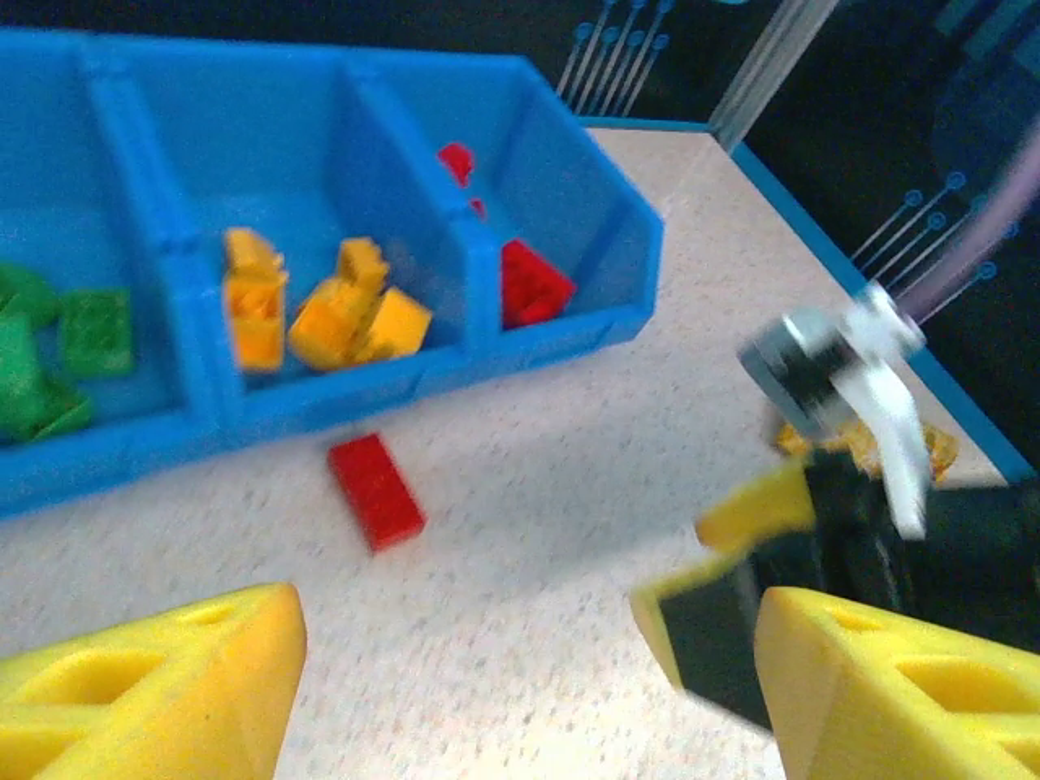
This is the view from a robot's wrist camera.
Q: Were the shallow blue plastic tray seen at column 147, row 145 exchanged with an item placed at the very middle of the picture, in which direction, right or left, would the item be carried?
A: left
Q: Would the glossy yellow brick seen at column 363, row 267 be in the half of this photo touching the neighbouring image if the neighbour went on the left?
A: yes
